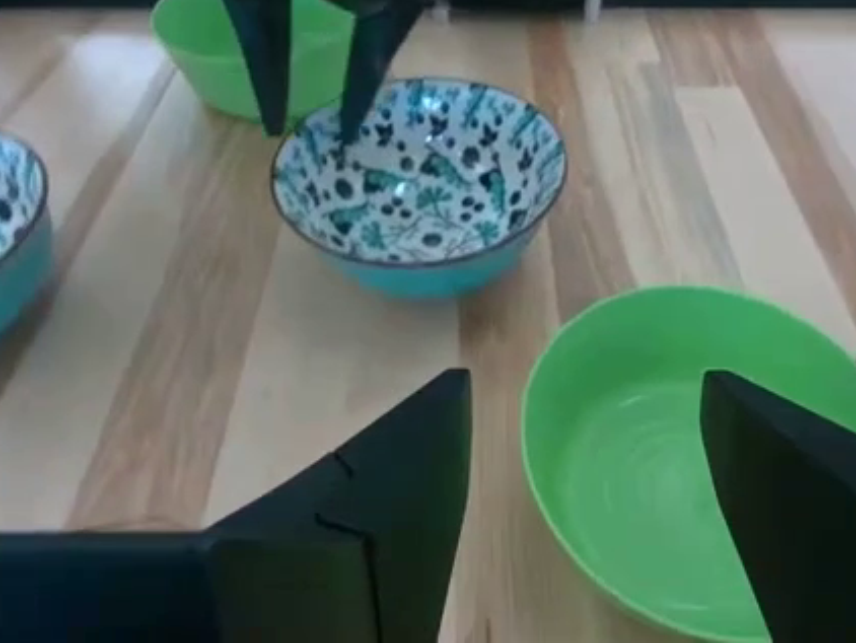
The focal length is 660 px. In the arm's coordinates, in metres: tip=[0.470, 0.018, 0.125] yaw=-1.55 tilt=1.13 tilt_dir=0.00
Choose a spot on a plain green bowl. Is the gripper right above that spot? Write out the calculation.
Plain green bowl: at (617, 473)
Spot straight below the gripper: (547, 636)
Offset right in the picture ≈ 0.026 m
Offset up in the picture ≈ 0.053 m
Picture right, in the arm's axes = (cos(yaw), sin(yaw)) = (cos(-1.55), sin(-1.55)) = (0.021, -1.000)
Picture up, in the arm's axes = (-sin(yaw), cos(yaw)) = (1.000, 0.021)
Move = offset right × picture right + offset up × picture up = 0.026 × (0.021, -1.000) + 0.053 × (1.000, 0.021) = (0.054, -0.025) m
New position = tip + move = (0.470, 0.018) + (0.054, -0.025) = (0.524, -0.007) m
Distance to move = √(0.054² + (-0.025)²) = 0.060 m
Lined up (within 0.02 m)? 0.060 ≥ 0.02, so no
